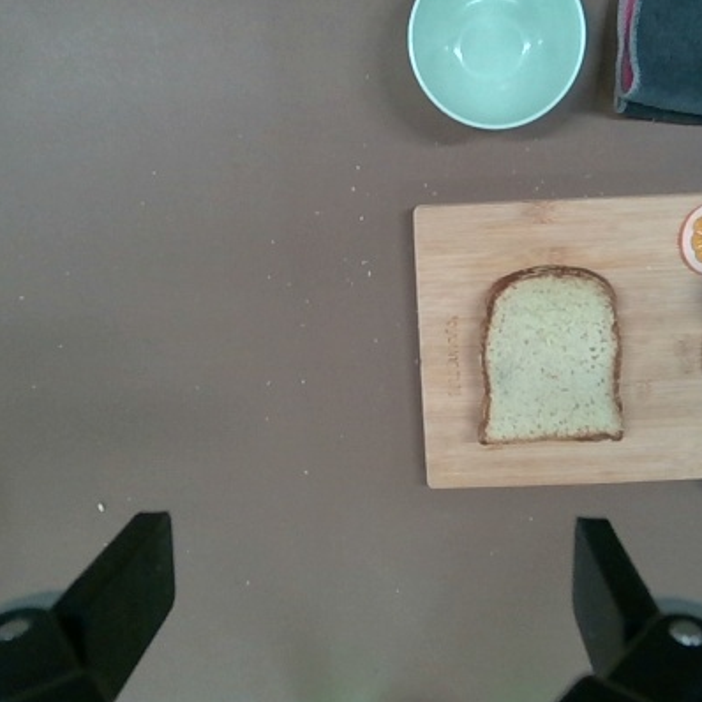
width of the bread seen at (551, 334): 11cm
